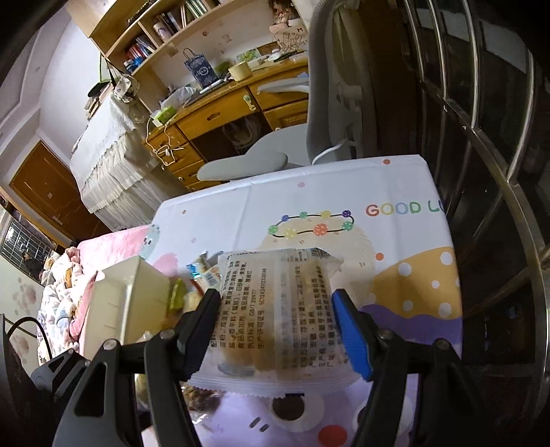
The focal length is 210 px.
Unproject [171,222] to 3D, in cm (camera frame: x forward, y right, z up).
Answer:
(47.5, -25.7, 3.6)

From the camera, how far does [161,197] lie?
1.412m

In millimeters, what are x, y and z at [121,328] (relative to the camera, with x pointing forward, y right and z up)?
(371, -371, -220)

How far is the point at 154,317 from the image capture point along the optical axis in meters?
0.299

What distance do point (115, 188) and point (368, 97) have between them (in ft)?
6.047

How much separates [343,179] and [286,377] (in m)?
0.301

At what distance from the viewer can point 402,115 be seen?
50.2 centimetres

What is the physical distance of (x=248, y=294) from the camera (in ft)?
0.380

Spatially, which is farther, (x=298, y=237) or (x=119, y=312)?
(x=119, y=312)

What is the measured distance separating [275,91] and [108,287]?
0.927 m

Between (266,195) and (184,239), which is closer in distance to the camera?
(266,195)

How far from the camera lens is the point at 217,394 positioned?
217 millimetres

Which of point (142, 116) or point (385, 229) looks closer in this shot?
point (385, 229)

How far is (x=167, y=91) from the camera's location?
1.187m

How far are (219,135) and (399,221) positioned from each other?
4.592 ft

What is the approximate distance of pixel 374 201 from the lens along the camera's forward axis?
27.6 cm

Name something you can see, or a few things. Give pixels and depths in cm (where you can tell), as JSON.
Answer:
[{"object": "grey office chair", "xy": [309, 130], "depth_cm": 40.2}, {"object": "metal railing", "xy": [491, 151]}, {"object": "clear printed snack packet", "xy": [275, 326]}, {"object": "wooden desk", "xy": [220, 113], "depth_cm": 90.9}]

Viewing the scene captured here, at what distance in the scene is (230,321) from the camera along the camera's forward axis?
0.104 m
